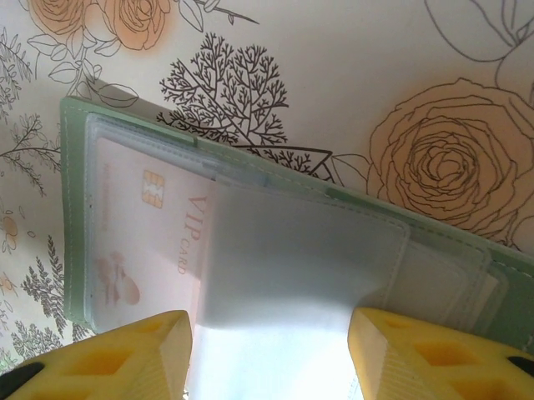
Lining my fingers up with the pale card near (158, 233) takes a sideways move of four centimetres left.
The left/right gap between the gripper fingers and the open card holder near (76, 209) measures eight centimetres left.
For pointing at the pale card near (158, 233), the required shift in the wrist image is up.
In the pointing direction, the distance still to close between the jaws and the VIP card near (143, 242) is three centimetres.
